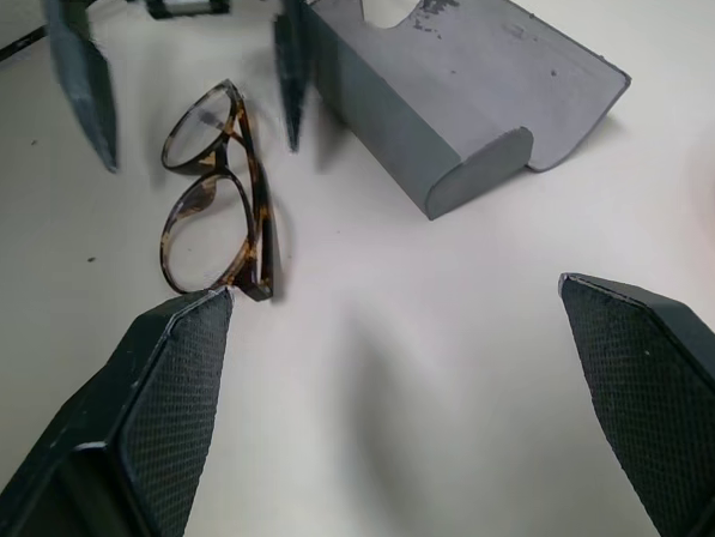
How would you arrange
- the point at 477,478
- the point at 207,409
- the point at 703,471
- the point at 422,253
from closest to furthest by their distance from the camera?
the point at 703,471, the point at 207,409, the point at 477,478, the point at 422,253

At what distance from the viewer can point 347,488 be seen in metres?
0.15

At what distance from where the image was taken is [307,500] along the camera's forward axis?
0.478 feet

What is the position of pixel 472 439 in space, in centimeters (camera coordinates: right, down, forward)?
(3.8, 5.6, 15.5)

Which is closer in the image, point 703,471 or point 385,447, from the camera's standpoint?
point 703,471

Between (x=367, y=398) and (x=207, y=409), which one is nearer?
(x=207, y=409)

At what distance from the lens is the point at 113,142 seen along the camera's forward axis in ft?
0.63

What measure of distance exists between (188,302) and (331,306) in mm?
107

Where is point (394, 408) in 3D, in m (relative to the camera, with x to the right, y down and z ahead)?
(0.013, 0.048, 0.163)

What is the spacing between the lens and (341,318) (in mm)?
184

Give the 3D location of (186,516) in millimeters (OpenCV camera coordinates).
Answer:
(-26, 38, 71)

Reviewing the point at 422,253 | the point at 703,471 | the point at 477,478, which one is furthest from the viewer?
the point at 422,253

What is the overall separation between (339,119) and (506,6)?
4.06 inches

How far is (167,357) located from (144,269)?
5.62 inches

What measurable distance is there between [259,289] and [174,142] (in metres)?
0.11

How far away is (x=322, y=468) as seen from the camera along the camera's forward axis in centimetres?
15.2

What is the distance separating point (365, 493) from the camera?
147 millimetres

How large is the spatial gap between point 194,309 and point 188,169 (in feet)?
0.52

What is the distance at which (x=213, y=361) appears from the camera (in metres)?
0.09

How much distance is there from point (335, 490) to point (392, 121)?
144 mm

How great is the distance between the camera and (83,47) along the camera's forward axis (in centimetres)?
17.9

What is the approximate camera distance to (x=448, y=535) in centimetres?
13.9
